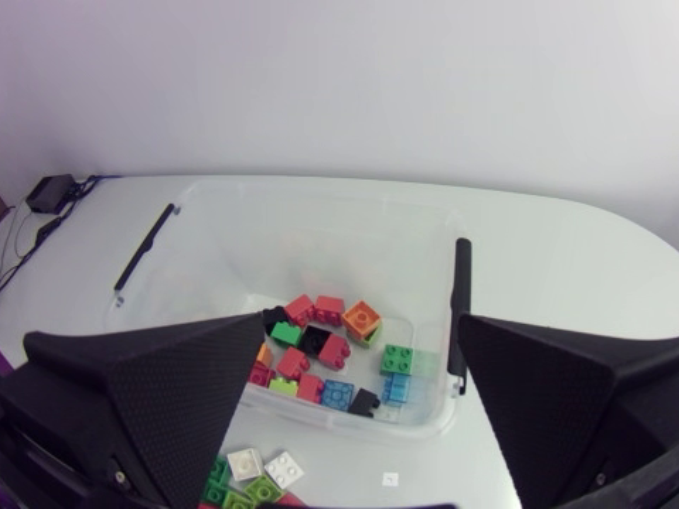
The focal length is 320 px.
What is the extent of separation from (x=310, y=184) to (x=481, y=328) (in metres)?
0.518

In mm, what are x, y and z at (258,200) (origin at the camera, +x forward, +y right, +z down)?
(306, -80, -53)

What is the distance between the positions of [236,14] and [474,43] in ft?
1.144

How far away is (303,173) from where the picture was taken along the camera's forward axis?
595 millimetres

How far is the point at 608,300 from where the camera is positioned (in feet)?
1.147

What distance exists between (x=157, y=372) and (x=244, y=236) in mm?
308

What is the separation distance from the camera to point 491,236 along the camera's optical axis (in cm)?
45.2

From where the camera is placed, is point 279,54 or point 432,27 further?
point 279,54

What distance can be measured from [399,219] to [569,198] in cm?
45.3

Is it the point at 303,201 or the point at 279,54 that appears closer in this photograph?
the point at 303,201

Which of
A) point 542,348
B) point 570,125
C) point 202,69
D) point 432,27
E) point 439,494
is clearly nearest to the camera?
point 542,348

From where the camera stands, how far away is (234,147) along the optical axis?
57.4 cm

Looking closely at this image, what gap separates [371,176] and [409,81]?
195mm

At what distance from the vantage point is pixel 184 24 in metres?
0.377

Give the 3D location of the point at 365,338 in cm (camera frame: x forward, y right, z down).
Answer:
(35.7, 2.9, 9.6)

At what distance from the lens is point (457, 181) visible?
536 mm

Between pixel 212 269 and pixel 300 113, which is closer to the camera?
pixel 212 269

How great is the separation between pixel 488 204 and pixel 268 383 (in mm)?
432

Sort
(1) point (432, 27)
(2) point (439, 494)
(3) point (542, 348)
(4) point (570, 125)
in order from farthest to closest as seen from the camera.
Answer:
(4) point (570, 125) > (1) point (432, 27) > (2) point (439, 494) > (3) point (542, 348)

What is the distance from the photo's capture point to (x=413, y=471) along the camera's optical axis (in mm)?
274

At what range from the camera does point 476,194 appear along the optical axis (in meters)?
0.511

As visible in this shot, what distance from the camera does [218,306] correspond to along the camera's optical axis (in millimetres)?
374

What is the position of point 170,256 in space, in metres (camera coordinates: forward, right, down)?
(0.293, -0.171, 0.004)
